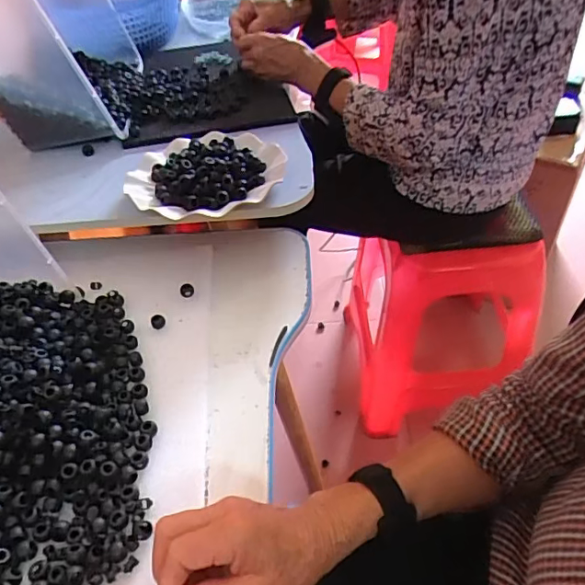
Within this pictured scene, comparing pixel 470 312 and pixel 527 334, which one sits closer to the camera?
pixel 527 334

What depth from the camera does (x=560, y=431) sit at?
16.08 inches

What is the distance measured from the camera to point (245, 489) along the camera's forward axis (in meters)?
0.446

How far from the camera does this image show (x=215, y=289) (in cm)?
61.1

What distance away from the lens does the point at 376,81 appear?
2.079m

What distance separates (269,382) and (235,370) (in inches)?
1.60

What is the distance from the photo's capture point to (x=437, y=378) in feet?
3.437

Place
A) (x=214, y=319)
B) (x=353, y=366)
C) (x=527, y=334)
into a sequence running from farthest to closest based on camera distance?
1. (x=353, y=366)
2. (x=527, y=334)
3. (x=214, y=319)

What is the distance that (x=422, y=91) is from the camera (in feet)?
2.173

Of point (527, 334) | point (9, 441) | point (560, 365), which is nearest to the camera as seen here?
point (560, 365)

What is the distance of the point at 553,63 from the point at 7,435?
29.34 inches

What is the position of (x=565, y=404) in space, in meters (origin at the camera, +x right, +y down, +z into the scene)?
(0.202, 0.083, 0.388)

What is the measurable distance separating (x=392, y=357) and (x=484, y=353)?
1.895 ft

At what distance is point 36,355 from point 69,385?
50mm

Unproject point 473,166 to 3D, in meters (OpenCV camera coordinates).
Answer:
(0.255, -0.177, 0.740)

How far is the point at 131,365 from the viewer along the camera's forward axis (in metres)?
0.525

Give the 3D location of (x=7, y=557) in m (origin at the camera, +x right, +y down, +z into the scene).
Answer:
(-0.217, 0.202, 0.398)

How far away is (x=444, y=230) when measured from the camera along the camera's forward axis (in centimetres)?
86.7

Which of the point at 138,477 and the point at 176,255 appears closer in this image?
the point at 138,477

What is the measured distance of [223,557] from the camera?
34.7 cm

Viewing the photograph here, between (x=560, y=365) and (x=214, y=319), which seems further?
(x=214, y=319)

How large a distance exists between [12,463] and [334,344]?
0.987 metres

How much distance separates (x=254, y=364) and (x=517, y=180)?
51.4 cm
